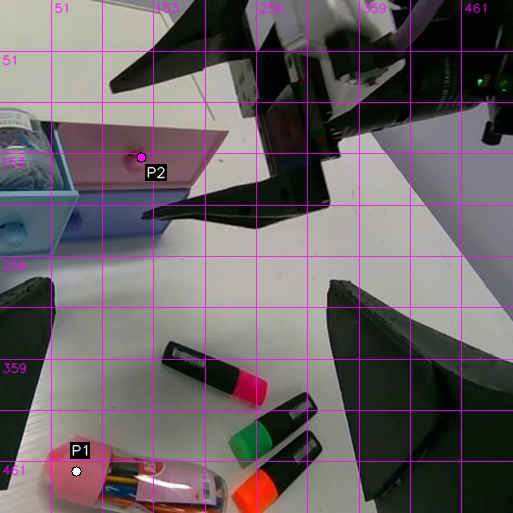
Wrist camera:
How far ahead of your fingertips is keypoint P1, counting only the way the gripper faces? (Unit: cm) The along-axis distance from the fingertips to keypoint P1 works out to 0.5 cm.
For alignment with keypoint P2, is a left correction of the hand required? Yes.
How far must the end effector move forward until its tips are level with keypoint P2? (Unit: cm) Moving straight along its axis, the tool tip reaches the level of keypoint P2 after 23.2 cm.
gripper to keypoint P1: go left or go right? Relative to my fingers, keypoint P1 is on my left.
